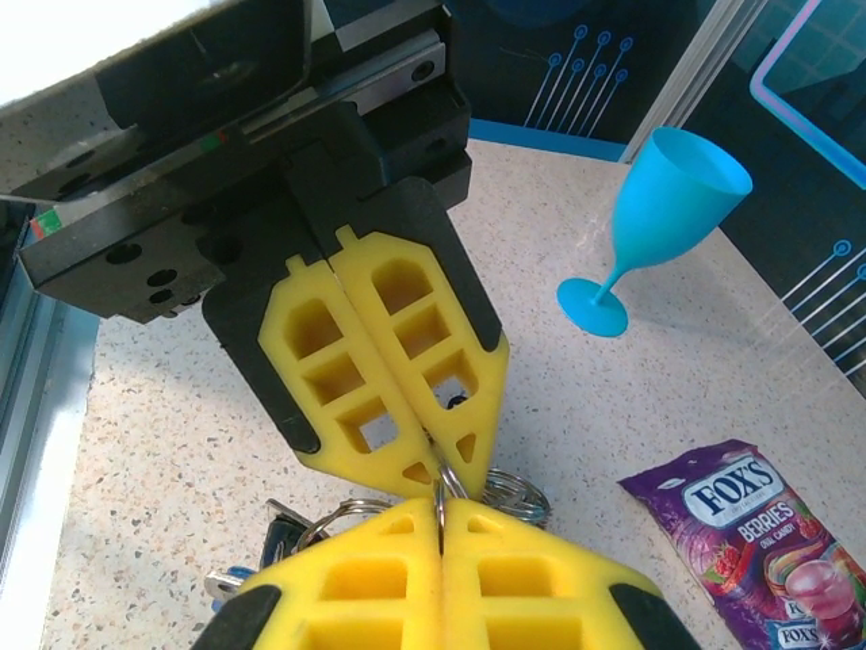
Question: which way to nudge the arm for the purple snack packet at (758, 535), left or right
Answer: Right

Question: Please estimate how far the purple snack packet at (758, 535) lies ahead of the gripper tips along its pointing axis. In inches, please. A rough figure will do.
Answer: 7 inches

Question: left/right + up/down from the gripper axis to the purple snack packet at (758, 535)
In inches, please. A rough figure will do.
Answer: Right by 8 inches / down by 8 inches

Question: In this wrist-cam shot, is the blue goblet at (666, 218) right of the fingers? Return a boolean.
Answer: True

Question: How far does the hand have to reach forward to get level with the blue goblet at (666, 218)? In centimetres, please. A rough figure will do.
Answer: 32 centimetres

